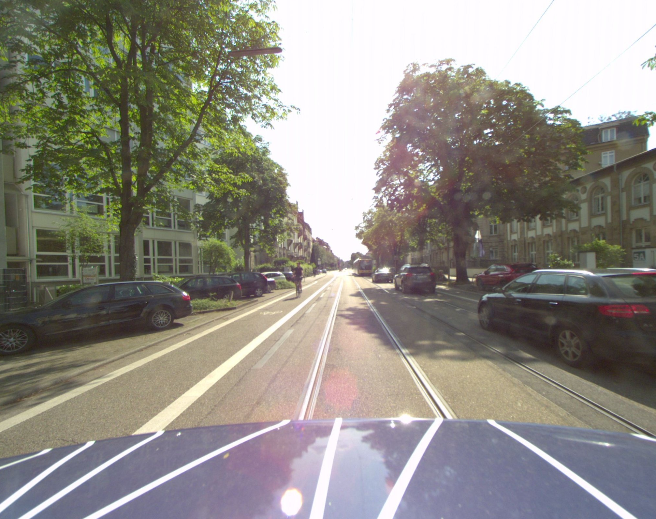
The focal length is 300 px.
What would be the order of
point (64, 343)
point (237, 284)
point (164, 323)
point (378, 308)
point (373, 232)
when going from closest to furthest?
point (64, 343) → point (164, 323) → point (378, 308) → point (237, 284) → point (373, 232)

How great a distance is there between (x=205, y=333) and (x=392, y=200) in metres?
22.6

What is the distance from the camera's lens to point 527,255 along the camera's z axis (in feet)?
99.2

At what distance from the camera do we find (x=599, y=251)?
15.4 meters

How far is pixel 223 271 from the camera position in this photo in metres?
29.0

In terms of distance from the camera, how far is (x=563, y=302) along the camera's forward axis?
185 inches

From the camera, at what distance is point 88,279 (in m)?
15.1

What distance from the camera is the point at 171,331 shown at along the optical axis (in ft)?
29.0

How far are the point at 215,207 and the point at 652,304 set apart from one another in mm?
20999

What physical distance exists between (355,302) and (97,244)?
13.9m

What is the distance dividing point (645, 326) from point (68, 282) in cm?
2309

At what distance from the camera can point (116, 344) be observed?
25.3ft

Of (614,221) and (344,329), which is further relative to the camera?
(614,221)

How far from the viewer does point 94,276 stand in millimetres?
15248

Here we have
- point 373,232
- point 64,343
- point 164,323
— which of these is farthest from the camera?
point 373,232

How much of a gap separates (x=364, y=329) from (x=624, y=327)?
524 cm

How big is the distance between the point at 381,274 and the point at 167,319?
71.2 feet

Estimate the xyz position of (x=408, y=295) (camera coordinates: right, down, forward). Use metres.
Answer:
(4.47, 1.97, 16.11)

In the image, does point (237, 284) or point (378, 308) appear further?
point (237, 284)

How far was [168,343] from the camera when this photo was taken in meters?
7.41

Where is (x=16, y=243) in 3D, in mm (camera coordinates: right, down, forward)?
(-16318, -786, 16299)

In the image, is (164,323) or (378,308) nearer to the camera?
(164,323)

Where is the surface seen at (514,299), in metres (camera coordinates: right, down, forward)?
(3.59, 0.78, 5.53)
